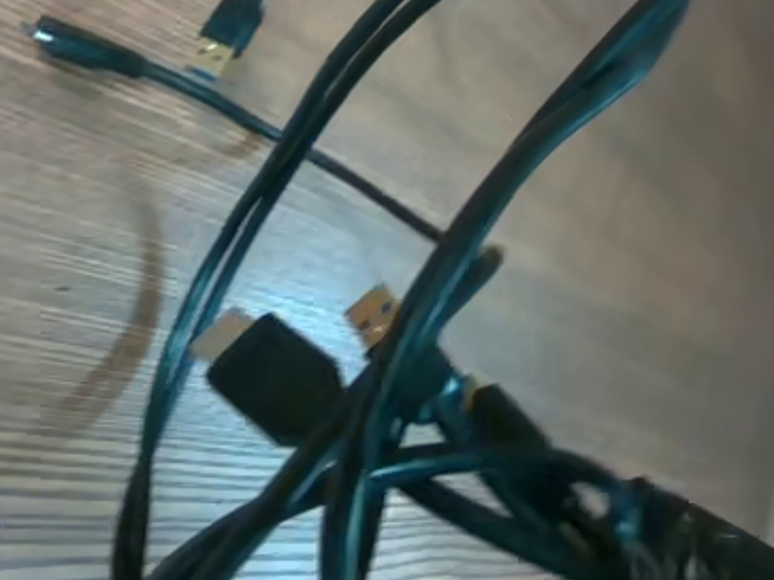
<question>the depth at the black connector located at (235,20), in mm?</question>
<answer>about 279 millimeters</answer>
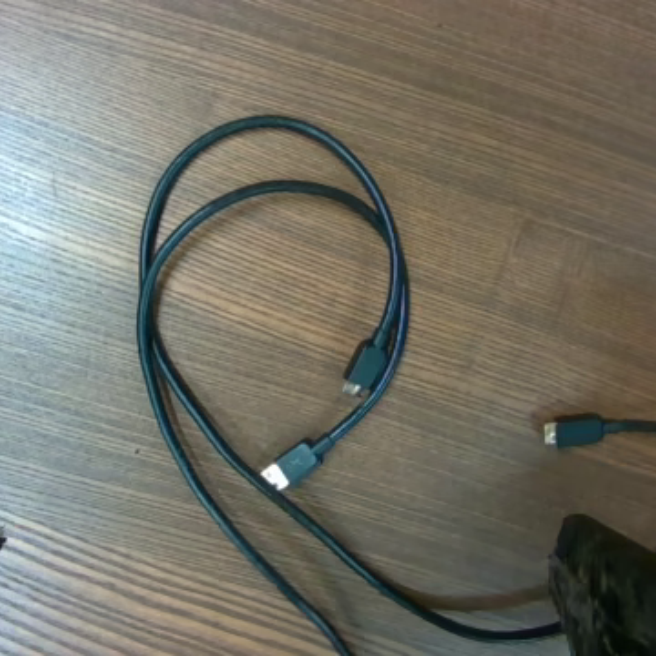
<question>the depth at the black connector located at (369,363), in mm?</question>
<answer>about 279 millimeters</answer>
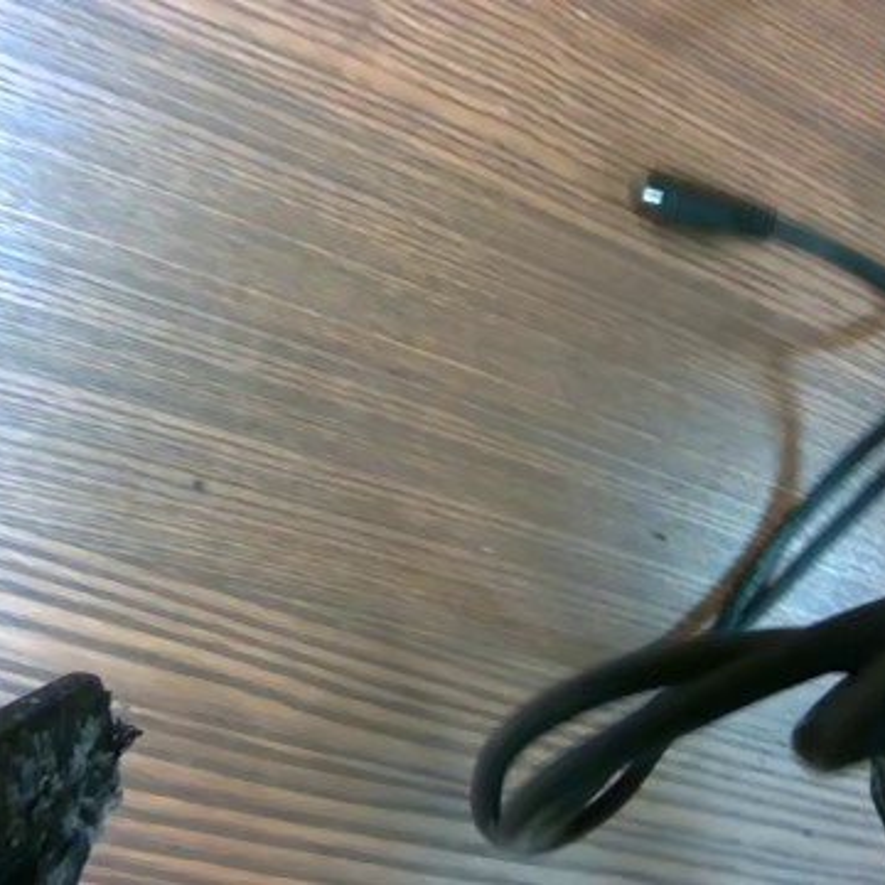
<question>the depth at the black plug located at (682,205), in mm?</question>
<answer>about 217 millimeters</answer>
